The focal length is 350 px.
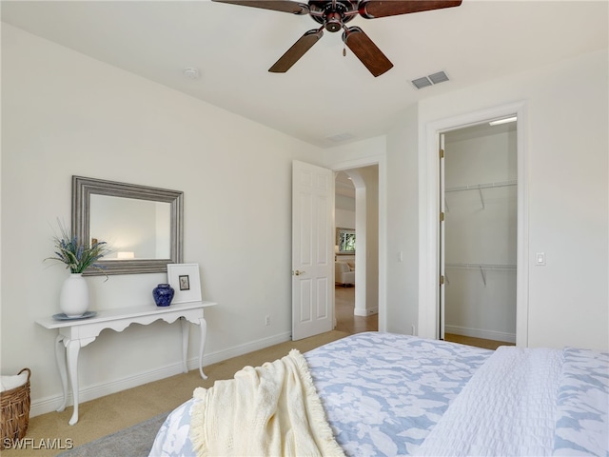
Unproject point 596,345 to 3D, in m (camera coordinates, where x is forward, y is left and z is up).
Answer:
(2.68, -2.24, -0.89)

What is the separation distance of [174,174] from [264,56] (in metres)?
1.38

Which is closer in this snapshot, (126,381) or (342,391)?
(342,391)

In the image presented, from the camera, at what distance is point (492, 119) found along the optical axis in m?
3.22

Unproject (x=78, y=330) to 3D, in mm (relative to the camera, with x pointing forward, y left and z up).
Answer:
(2404, 1556, -704)

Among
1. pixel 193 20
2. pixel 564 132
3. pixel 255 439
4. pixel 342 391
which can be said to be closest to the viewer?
pixel 255 439

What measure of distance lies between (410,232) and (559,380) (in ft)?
8.52

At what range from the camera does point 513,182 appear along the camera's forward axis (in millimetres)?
4285

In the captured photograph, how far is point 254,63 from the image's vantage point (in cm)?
285

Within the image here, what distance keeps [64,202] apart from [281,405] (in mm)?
2388

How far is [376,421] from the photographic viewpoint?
3.70ft

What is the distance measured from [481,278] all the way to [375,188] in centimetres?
254

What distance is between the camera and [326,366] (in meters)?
1.57

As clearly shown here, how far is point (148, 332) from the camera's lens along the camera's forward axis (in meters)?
3.14

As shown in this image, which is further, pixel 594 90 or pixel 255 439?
pixel 594 90

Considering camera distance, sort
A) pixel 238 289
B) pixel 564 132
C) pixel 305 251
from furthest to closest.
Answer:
1. pixel 305 251
2. pixel 238 289
3. pixel 564 132

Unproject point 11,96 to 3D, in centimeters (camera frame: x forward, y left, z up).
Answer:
(243, 204, 92)

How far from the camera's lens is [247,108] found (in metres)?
3.75

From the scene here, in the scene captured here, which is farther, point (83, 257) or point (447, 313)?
point (447, 313)

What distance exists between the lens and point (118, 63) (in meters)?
2.89

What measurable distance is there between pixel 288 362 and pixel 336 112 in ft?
9.91

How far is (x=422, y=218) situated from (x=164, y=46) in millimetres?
2786

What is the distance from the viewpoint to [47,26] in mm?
2426
